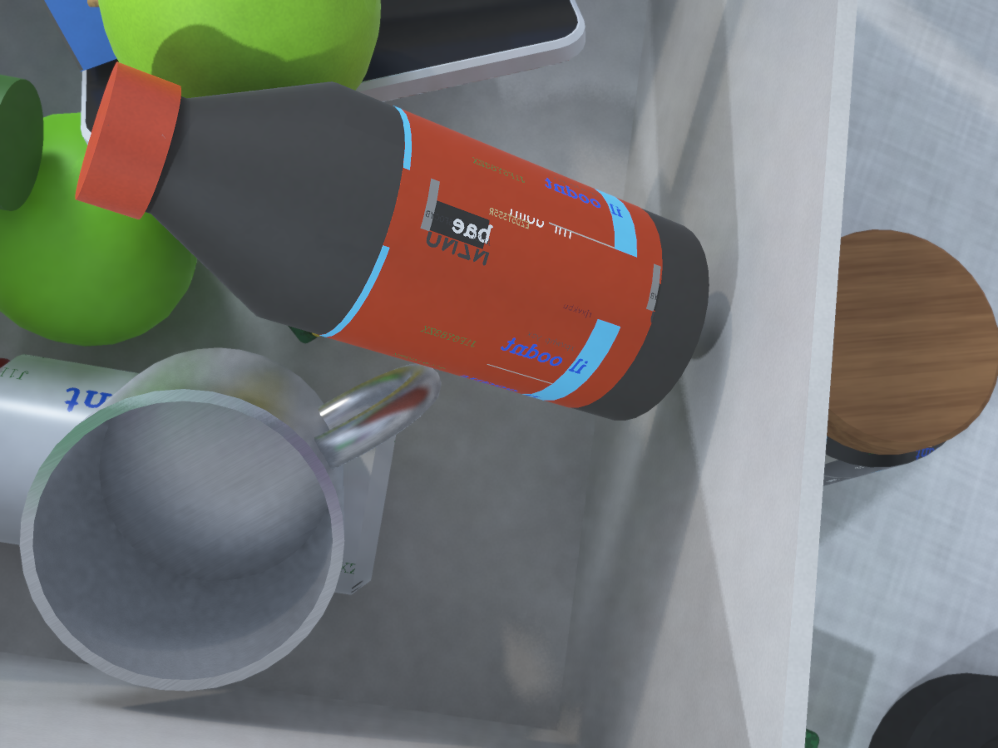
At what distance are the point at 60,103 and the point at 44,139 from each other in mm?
96

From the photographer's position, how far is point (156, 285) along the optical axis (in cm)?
35.9

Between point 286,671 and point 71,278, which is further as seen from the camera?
point 286,671

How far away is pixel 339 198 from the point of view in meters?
0.213

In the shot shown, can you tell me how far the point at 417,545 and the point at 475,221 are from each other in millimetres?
208

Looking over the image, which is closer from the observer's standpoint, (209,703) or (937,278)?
(209,703)

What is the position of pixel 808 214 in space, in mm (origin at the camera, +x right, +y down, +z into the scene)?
(68, -35, 227)

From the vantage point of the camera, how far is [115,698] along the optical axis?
291 millimetres

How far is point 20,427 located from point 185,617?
88 mm

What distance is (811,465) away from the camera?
0.206 meters

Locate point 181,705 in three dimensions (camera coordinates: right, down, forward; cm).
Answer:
(-9.1, 9.5, 29.9)

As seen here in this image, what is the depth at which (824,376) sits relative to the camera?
0.211 metres

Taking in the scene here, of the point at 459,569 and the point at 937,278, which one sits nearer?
the point at 937,278

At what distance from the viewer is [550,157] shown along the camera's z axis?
451 millimetres

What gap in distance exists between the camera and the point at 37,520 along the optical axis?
256 millimetres

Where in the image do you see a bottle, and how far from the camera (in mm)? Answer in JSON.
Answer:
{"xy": [407, 238], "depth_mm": 220}

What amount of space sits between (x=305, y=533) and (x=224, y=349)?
65 millimetres

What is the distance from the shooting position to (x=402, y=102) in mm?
448
